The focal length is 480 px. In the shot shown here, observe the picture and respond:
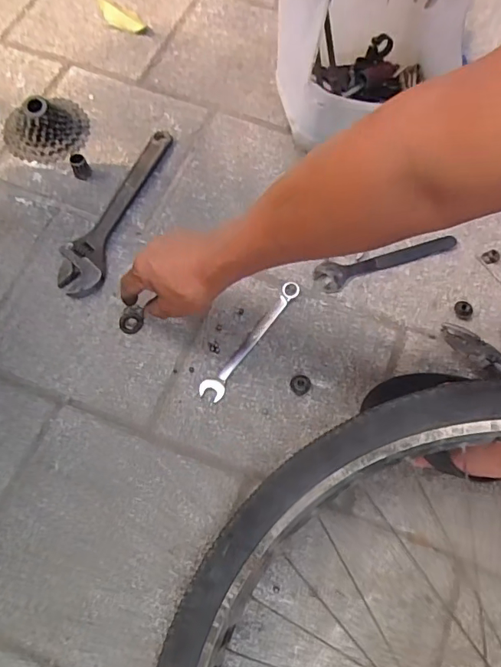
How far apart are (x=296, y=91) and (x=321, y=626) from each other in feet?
2.117

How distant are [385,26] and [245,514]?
27.61 inches

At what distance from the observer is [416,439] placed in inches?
16.86

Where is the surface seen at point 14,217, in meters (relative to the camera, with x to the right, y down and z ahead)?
(-0.332, -0.159, 0.706)

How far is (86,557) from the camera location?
0.503 m

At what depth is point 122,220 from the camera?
685mm

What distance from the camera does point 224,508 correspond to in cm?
51.2

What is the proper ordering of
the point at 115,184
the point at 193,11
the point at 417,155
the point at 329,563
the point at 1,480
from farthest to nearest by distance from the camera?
the point at 193,11 → the point at 115,184 → the point at 1,480 → the point at 329,563 → the point at 417,155

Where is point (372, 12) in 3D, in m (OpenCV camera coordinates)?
(0.170, -0.439, 0.700)

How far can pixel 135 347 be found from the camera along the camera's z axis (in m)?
0.603

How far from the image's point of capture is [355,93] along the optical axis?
73.4 cm

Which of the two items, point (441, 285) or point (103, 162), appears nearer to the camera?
point (441, 285)

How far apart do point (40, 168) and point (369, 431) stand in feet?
2.018

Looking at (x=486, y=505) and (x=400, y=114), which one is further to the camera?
(x=486, y=505)

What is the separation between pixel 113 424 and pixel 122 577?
0.560ft

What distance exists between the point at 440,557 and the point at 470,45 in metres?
0.841

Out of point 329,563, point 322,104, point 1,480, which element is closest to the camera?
point 329,563

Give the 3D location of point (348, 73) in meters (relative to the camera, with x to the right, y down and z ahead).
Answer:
(0.147, -0.379, 0.740)

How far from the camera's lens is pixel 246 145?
73.2 cm

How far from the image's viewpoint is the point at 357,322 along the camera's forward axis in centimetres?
60.3

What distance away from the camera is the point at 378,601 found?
0.470 m

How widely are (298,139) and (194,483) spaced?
48.9 cm

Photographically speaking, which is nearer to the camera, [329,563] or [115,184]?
[329,563]
